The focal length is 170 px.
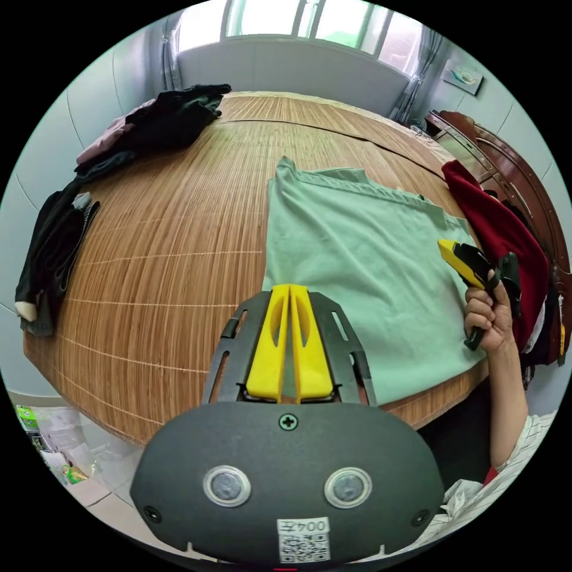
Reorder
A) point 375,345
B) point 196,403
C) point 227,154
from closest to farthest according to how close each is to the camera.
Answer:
point 196,403
point 375,345
point 227,154

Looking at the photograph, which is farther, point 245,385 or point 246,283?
point 246,283

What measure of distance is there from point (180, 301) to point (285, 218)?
0.190m

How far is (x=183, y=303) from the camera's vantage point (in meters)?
0.195

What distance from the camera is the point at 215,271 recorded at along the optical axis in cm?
21.4

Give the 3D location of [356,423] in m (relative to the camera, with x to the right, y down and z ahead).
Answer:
(0.023, 0.045, 0.044)

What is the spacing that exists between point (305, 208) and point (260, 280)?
14.1cm

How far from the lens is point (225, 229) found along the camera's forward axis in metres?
0.240

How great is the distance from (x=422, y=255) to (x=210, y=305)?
39.5 cm

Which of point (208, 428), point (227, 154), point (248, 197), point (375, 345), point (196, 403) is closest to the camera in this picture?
point (208, 428)

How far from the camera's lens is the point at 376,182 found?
0.345 m

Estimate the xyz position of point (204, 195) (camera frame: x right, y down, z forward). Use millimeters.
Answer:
(-158, -182, 263)

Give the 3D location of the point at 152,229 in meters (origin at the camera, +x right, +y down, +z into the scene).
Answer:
(-0.239, -0.109, 0.227)

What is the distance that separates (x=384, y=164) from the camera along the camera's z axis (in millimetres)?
402

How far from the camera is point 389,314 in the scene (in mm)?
215

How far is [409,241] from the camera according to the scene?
0.927 ft

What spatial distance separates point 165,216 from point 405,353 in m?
0.455

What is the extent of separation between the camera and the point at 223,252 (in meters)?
0.225

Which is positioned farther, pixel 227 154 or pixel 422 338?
pixel 227 154

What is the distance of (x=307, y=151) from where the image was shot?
35.3 cm

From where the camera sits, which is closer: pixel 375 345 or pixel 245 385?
pixel 245 385

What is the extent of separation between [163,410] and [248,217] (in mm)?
305

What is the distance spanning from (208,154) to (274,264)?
14.91 inches
